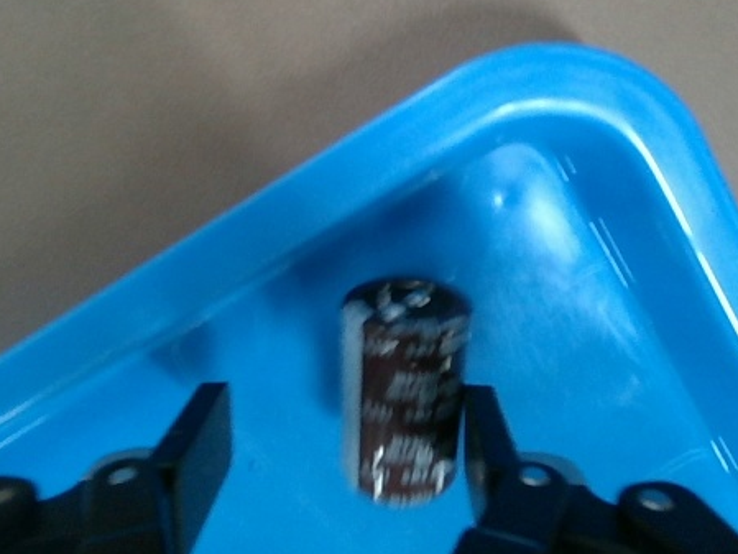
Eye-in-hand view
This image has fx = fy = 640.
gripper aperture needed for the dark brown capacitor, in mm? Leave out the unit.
28
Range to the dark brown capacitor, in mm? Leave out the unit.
138
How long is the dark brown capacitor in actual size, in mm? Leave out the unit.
52
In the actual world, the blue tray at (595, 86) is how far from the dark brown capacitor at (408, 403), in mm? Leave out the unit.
76
